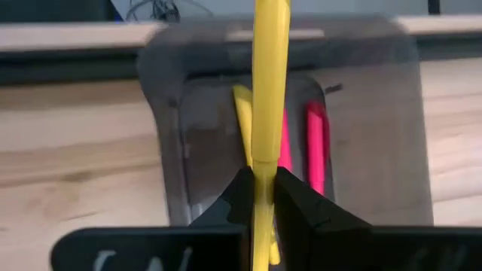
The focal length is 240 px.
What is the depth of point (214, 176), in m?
0.185
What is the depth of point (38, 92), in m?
0.164
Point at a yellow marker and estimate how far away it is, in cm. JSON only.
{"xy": [272, 12], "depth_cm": 6.9}
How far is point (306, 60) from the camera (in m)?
0.185
